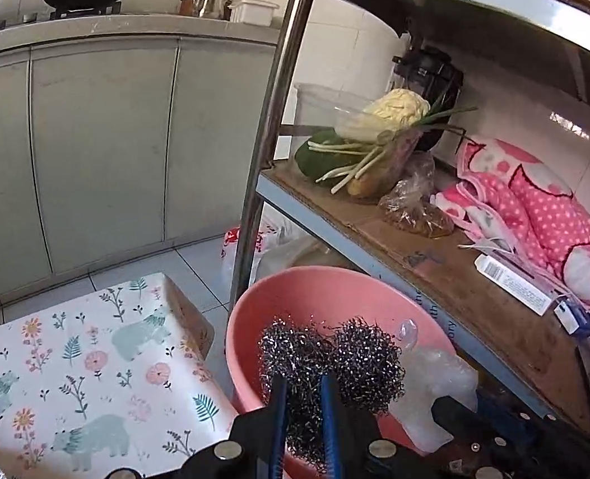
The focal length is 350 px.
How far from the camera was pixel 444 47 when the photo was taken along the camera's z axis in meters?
0.665

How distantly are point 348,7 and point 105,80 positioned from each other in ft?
2.229

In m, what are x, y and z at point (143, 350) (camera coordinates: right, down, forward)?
(-0.136, 0.094, 0.275)

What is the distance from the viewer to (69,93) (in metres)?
0.660

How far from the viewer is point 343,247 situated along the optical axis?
1.629ft

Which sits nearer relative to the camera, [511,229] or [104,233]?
[511,229]

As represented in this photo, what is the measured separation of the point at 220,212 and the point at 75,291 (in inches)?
22.40

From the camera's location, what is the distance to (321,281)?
0.374 meters

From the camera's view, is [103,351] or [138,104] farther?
[138,104]

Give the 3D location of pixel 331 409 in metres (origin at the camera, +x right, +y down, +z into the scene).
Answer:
(0.010, 0.046, 0.087)

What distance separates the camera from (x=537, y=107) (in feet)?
1.791

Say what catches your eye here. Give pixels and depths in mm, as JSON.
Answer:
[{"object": "cardboard-lined shelf", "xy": [449, 277], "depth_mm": 417}, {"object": "pink basin", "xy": [252, 321], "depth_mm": 309}, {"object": "pink dotted cloth", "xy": [549, 221], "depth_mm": 488}, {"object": "grey steel-wool scourer", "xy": [337, 361], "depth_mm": 132}]

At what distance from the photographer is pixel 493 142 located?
0.606m

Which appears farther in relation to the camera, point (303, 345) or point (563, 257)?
point (563, 257)

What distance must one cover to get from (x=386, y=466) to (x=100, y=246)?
108.0 cm

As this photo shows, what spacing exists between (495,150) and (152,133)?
84.8 cm

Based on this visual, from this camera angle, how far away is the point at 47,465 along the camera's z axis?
16.4 cm

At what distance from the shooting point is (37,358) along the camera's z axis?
233mm
